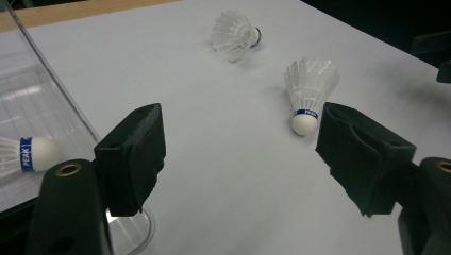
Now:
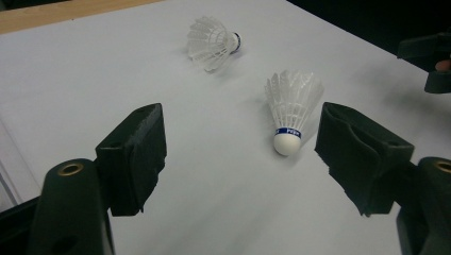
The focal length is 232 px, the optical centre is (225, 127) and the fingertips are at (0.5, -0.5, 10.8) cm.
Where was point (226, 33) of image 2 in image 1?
[248, 26]
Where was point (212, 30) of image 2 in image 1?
[235, 24]
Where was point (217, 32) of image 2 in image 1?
[240, 26]
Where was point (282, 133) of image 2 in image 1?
[300, 114]
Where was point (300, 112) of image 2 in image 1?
[317, 95]
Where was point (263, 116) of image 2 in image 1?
[281, 101]
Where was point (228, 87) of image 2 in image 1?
[248, 76]
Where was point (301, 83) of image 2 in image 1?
[319, 69]
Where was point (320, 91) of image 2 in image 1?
[336, 78]
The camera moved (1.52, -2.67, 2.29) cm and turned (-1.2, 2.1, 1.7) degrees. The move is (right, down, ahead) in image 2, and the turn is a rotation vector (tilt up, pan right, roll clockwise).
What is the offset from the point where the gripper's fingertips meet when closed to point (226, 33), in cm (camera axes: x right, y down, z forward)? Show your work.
In image 1: (248, 26)
Lens distortion: small
Corrected for the turn = (248, 26) rotated by (1.2, -2.1, -1.7) degrees = (237, 20)
Shift in y = 20 - 33 = -13 px
Pixels from centre = 20 - 127 = -107 px
Depth = (focal length × move down - pixels from centre × move ahead) / shift = (232 × (-2.67) - (-107) × 2.29) / (-13) = (-619.44 - (-245.03)) / (-13) = -374.41 / (-13) = 28.8 cm
Right of the camera ≈ 0.0 cm
Down from the camera ≈ -11.8 cm
From the fingertips = (right, down, depth) - fingertips = (0.0, -11.8, 28.8) - (0.5, -0.5, 10.8) = (-0.5, -11.3, 18.0) cm
Would the fingertips close on that exact spot? no
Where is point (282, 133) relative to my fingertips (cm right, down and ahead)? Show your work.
In image 1: (300, 114)
Lens distortion: small
Corrected for the turn = (300, 114) rotated by (1.2, -2.1, -1.7) degrees = (290, 107)
Shift in y = 107 - 133 = -26 px
Pixels from centre = 107 - 127 = -20 px
Depth = (focal length × move down - pixels from centre × move ahead) / shift = (232 × (-2.67) - (-20) × 2.29) / (-26) = (-619.44 - (-45.8)) / (-26) = -573.64 / (-26) = 22.1 cm
Right of the camera = (x - centre x) × depth / focal length = (282 - 225) × 22.1 / 232 = 5.4 cm
Down from the camera = (y - centre y) × depth / focal length = (133 - 127) × 22.1 / 232 = 0.6 cm
From the fingertips = (right, down, depth) - fingertips = (5.4, 0.6, 22.1) - (0.5, -0.5, 10.8) = (4.9, 1.1, 11.3) cm
Would the fingertips close on that exact spot? no
